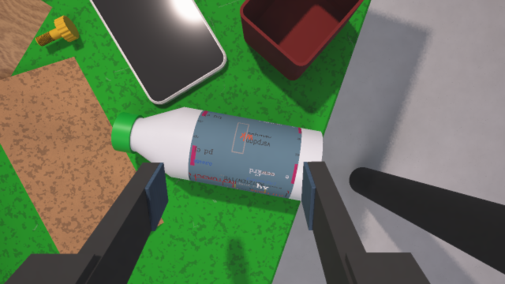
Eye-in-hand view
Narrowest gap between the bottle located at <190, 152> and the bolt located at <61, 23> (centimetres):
7.9
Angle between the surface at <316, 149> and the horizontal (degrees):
29
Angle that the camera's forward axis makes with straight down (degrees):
1
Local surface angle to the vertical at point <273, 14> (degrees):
90
